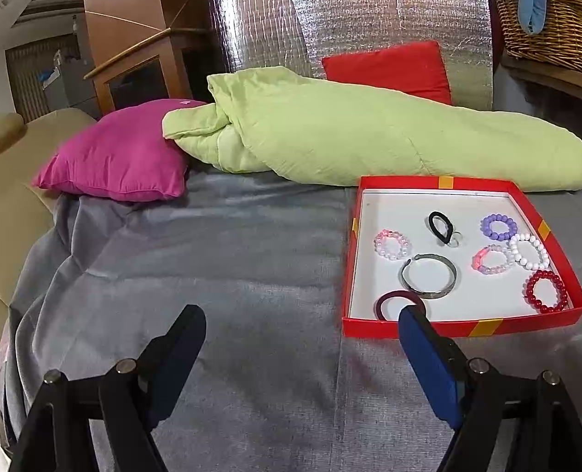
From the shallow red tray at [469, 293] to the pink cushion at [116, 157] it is 65 centimeters.
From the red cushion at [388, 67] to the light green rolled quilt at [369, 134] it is 57 centimeters.
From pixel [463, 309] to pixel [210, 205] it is 47 centimeters.
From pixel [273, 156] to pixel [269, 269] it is 20 centimeters.
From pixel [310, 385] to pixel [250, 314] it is 11 centimeters.
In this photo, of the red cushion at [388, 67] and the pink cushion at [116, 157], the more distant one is the red cushion.
